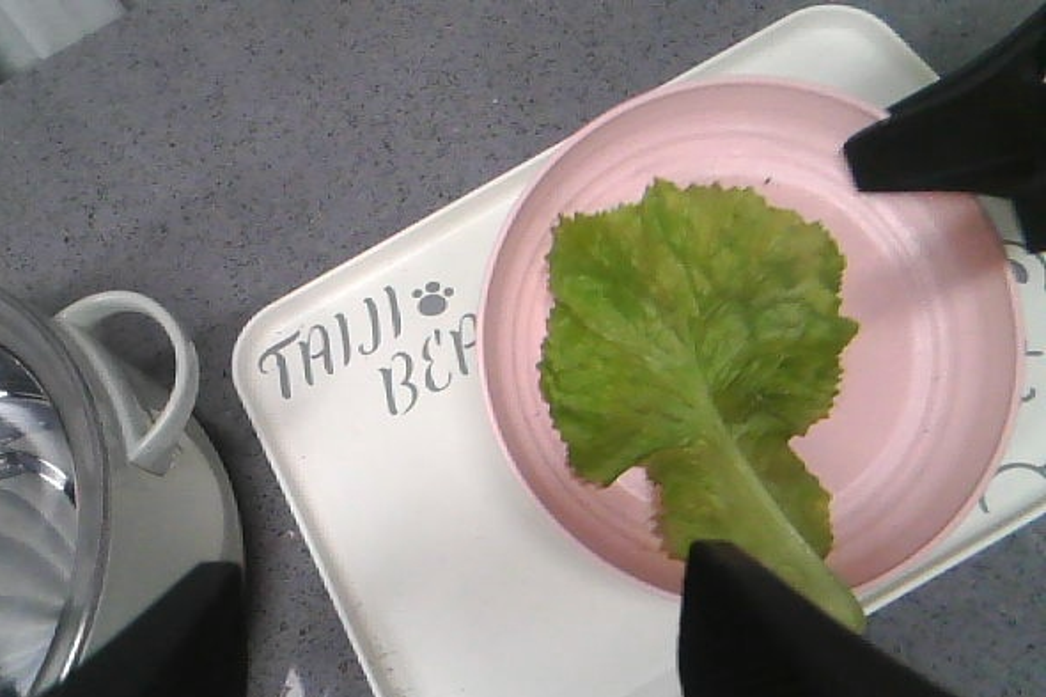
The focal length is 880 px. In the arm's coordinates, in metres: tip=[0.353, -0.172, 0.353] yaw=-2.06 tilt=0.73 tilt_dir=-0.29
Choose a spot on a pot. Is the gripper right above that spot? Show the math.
Pot: at (46, 518)
Where the gripper would land: (559, 666)
Error right in the image ≈ -0.231 m
Error up in the image ≈ 0.065 m
Image right, in the arm's axes = (cos(yaw), sin(yaw)) = (cos(-2.06), sin(-2.06)) = (-0.470, -0.883)
Image up, in the arm's axes = (-sin(yaw), cos(yaw)) = (0.883, -0.470)
Move = error right × image right + error up × image up = -0.231 × (-0.470, -0.883) + 0.065 × (0.883, -0.470) = (0.166, 0.173) m
Goal = tip + move = (0.353, -0.172) + (0.166, 0.173) = (0.519, 0.001) m
Length of the move = √(0.166² + 0.173²) = 0.240 m
Lined up (within 0.02 m)? 0.240 ≥ 0.02, so no
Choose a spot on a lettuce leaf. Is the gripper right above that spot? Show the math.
Lettuce leaf: at (697, 332)
Where the gripper would land: (559, 666)
Error right in the image ≈ 0.061 m
Error up in the image ≈ 0.116 m
Image right, in the arm's axes = (cos(yaw), sin(yaw)) = (cos(-2.06), sin(-2.06)) = (-0.470, -0.883)
Image up, in the arm's axes = (-sin(yaw), cos(yaw)) = (0.883, -0.470)
Move = error right × image right + error up × image up = 0.061 × (-0.470, -0.883) + 0.116 × (0.883, -0.470) = (0.074, -0.108) m
Goal = tip + move = (0.353, -0.172) + (0.074, -0.108) = (0.427, -0.280) m
Length of the move = √(0.074² + (-0.108)²) = 0.131 m
Lined up (within 0.02 m)? 0.131 ≥ 0.02, so no
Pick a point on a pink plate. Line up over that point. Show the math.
Pink plate: at (906, 453)
Where the gripper would land: (559, 666)
Error right in the image ≈ 0.143 m
Error up in the image ≈ 0.080 m
Image right, in the arm's axes = (cos(yaw), sin(yaw)) = (cos(-2.06), sin(-2.06)) = (-0.470, -0.883)
Image up, in the arm's axes = (-sin(yaw), cos(yaw)) = (0.883, -0.470)
Move = error right × image right + error up × image up = 0.143 × (-0.470, -0.883) + 0.080 × (0.883, -0.470) = (0.003, -0.164) m
Goal = tip + move = (0.353, -0.172) + (0.003, -0.164) = (0.356, -0.336) m
Length of the move = √(0.003² + (-0.164)²) = 0.164 m
Already lined up (within 0.02 m)? 0.164 ≥ 0.02, so no
